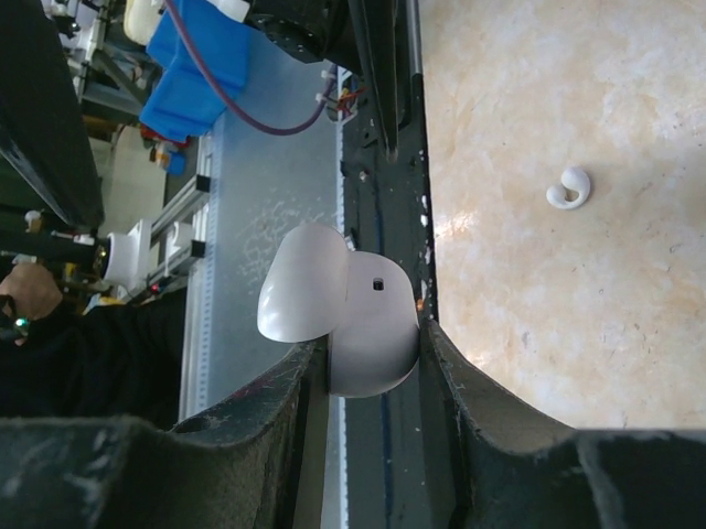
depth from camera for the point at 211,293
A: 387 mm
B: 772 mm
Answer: B
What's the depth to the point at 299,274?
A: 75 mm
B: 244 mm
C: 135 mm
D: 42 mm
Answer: C
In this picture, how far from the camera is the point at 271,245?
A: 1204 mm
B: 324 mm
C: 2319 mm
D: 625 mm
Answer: D
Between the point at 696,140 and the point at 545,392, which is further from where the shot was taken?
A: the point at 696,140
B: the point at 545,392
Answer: B
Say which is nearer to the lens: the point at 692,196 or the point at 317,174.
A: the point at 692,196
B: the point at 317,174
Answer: A
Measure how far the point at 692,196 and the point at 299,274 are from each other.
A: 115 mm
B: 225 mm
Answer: B
